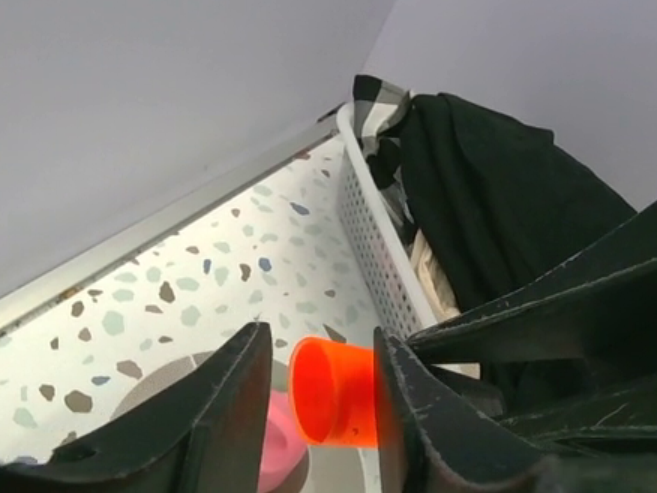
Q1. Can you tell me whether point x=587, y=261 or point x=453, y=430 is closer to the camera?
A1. Point x=453, y=430.

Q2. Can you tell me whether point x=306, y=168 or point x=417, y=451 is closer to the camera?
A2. Point x=417, y=451.

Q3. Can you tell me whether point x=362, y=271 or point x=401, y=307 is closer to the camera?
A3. Point x=401, y=307.

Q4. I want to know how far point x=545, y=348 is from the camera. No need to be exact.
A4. 7 inches.

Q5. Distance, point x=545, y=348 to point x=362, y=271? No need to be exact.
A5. 15 inches.

